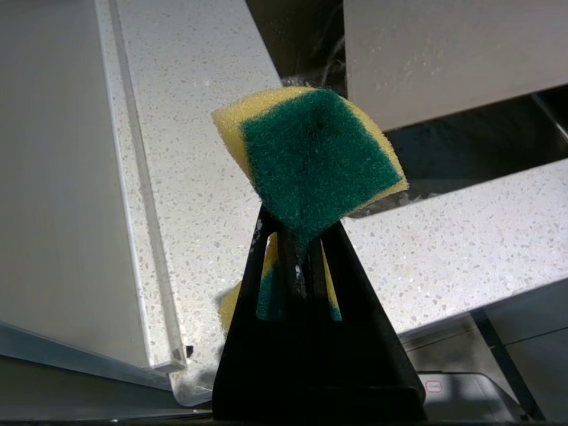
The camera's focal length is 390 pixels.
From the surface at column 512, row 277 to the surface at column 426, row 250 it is 0.060 meters.
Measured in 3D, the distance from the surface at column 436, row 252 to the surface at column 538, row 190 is 0.103 meters.
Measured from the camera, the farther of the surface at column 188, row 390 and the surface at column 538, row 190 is the surface at column 538, row 190.
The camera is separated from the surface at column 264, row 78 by 0.379 meters.
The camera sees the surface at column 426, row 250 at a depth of 0.285 meters.
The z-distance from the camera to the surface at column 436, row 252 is 0.284 meters.
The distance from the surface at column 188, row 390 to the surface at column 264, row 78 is 0.285 meters.
